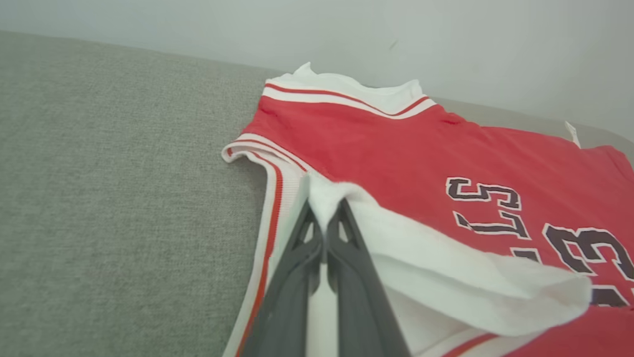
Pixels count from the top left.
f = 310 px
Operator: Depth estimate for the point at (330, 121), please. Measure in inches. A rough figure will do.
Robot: 10
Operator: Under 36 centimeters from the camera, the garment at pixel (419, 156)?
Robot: Yep.
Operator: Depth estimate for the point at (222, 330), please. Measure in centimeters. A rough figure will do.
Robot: 12
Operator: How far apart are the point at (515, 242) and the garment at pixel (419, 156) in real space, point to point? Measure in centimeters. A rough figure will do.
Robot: 9
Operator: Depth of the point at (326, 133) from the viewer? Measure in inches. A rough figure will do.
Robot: 9
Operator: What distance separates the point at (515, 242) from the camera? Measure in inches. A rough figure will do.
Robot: 8
